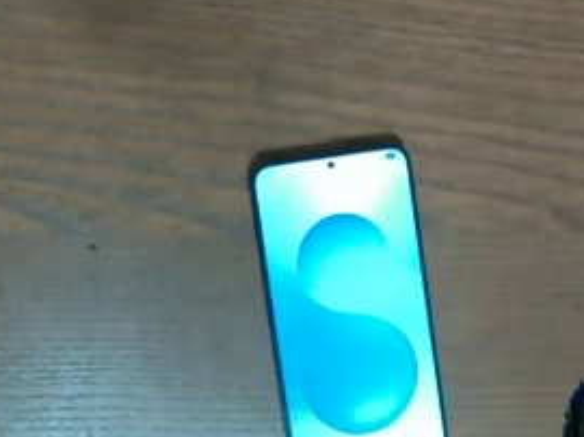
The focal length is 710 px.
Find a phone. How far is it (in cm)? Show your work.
Location: (344, 275)
Opposite edges: (271, 329), (430, 306)
Span in pixels = √((430 - 271)² + (329 - 306)²) = 161 px
Actual span ≈ 7.4 cm
Distance from the camera = focal length · actual span / span in pixels = 710 · 7.4 / 161 = 32.6 cm
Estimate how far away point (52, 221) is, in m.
0.309
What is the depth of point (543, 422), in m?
0.345
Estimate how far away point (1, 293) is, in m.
0.306
